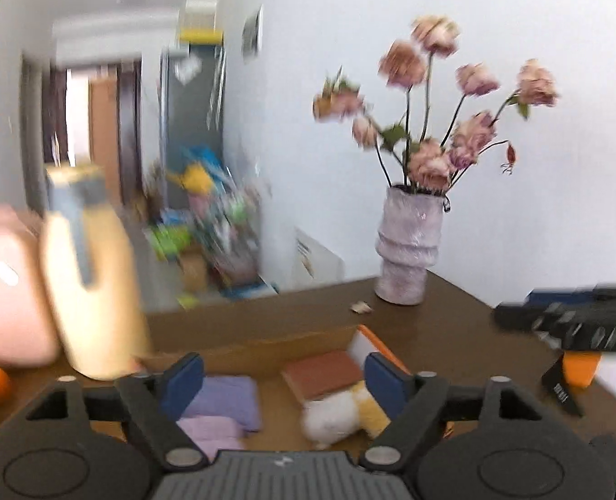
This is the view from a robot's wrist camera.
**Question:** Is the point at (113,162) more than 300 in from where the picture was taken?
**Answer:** No

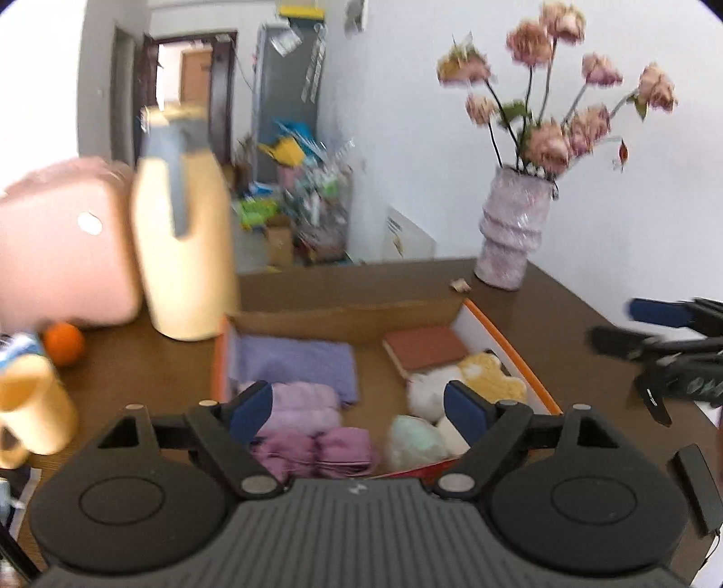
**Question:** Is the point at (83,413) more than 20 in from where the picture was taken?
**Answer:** No

